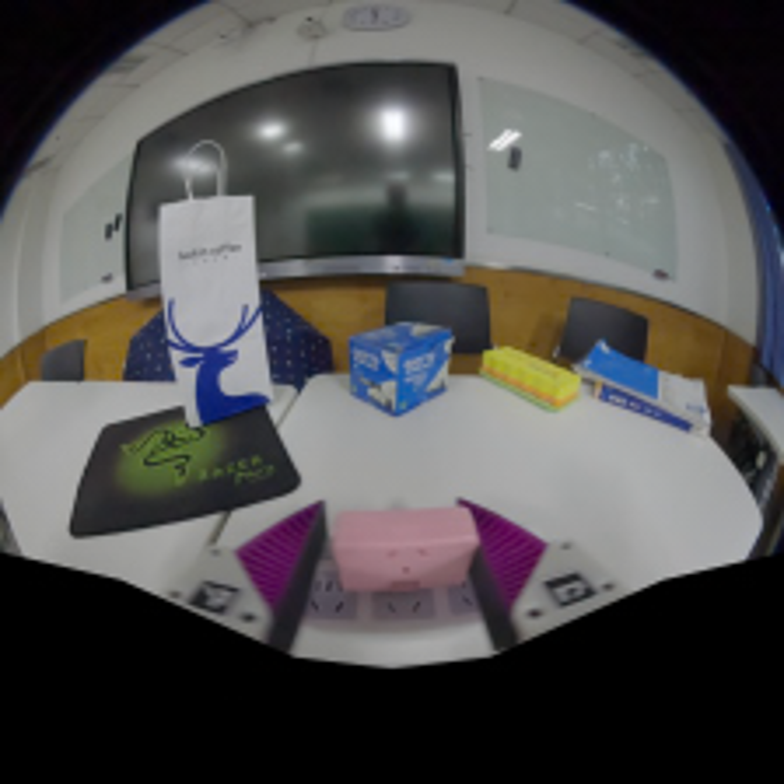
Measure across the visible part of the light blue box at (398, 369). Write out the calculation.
True size: about 13.0 cm
Endpoints: (351, 369), (446, 369)
Size in the image = 446 - 351 = 95 px
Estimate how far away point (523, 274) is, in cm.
134.3
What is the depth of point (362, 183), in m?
1.06
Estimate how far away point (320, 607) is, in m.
0.14
